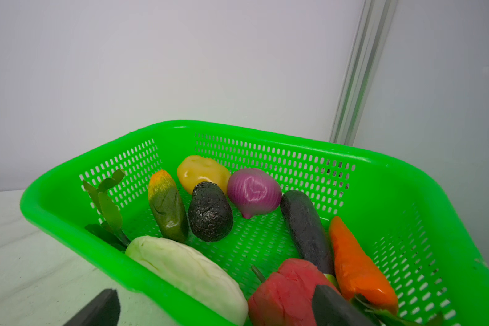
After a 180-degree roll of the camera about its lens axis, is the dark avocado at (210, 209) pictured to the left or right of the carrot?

Right

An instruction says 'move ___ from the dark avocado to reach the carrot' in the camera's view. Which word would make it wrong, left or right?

Left

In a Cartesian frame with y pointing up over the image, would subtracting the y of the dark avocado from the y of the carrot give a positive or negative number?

Negative

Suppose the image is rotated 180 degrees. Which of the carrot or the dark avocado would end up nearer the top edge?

The carrot

